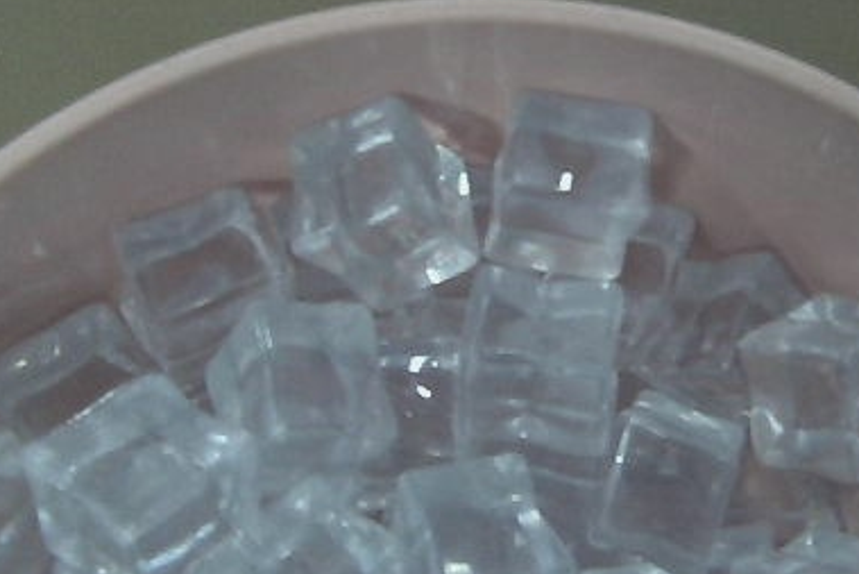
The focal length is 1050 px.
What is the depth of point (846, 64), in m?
0.246
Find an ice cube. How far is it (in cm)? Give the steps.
Position in the image: (381, 218)
Edges: (346, 114), (410, 299)
Span in the image = sqrt((410 - 346)^2 + (299 - 114)^2) = 196 px
True span ≈ 3.0 cm
Distance from the camera = focal length * true span / span in the image = 1050 * 3.0 / 196 = 16.1 cm
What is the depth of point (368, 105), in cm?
15.5
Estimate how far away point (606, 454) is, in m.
0.173
